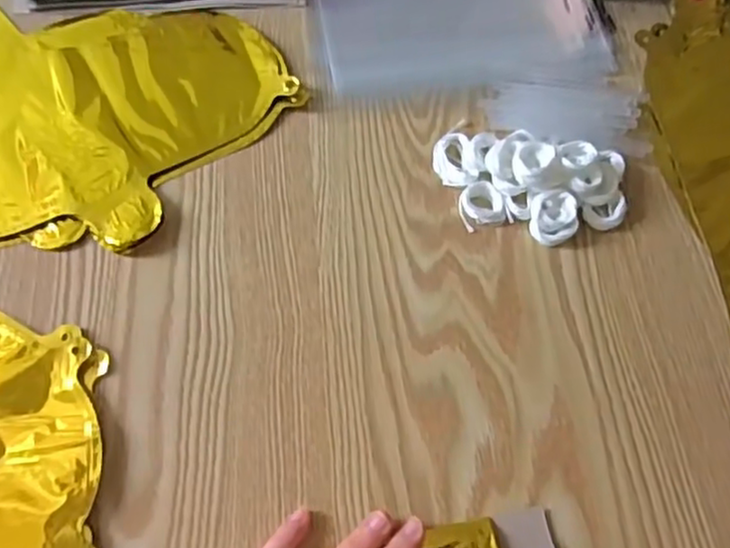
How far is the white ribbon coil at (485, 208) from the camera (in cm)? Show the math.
Edges: (478, 180), (488, 226)
Real span ≈ 3.0 cm
Span in pixels = √((488 − 478)² + (226 − 180)²) = 47 px
Focal length ≈ 680 px
Distance from the camera = focal length × real span / span in pixels = 680 × 3.0 / 47 = 43.4 cm
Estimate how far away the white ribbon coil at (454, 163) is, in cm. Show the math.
Edges: (455, 131), (455, 188)
Real span ≈ 3.7 cm
Span in pixels = 188 − 131 = 57 px
Distance from the camera = focal length × real span / span in pixels = 680 × 3.7 / 57 = 44.1 cm
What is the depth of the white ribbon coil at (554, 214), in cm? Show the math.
Edges: (554, 189), (554, 247)
Real span ≈ 3.5 cm
Span in pixels = 247 − 189 = 58 px
Distance from the camera = focal length × real span / span in pixels = 680 × 3.5 / 58 = 41.0 cm
